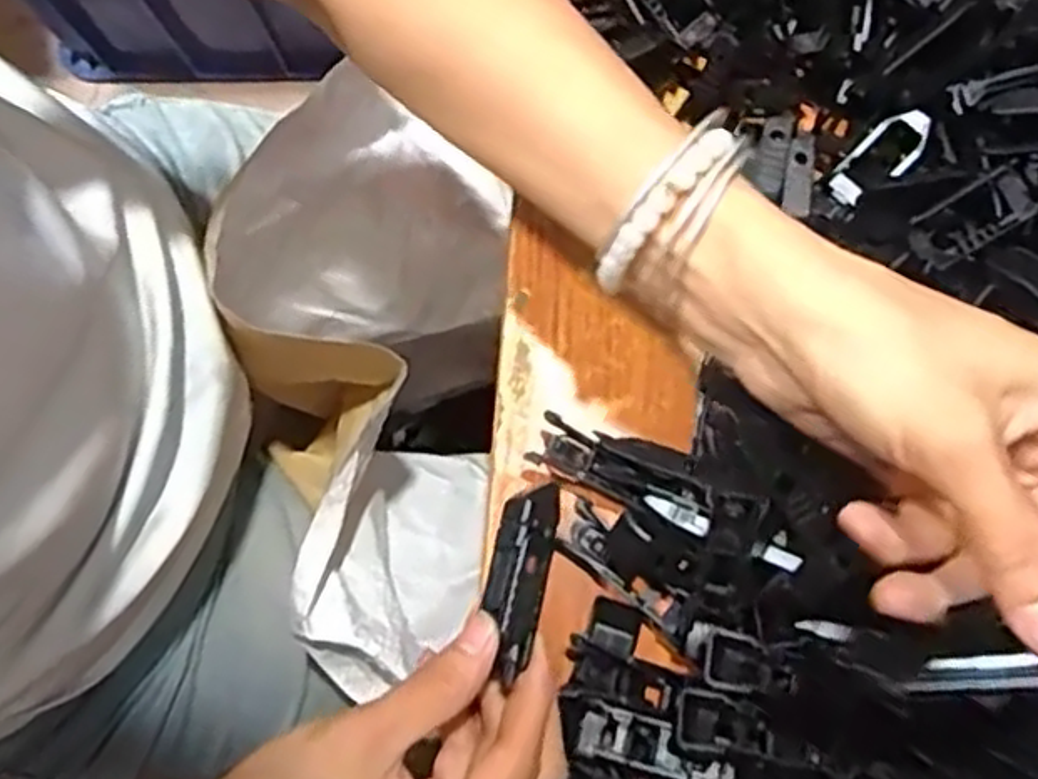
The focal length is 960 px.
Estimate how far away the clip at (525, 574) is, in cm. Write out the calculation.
Endpoints: (548, 481), (502, 689)
Physical span ≈ 7.3 cm
Apparent span = sqrt((548 - 502)^2 + (689 - 481)^2) = 213 px
Depth = focal length * physical span / apparent span = 960 * 7.3 / 213 = 32.9 cm
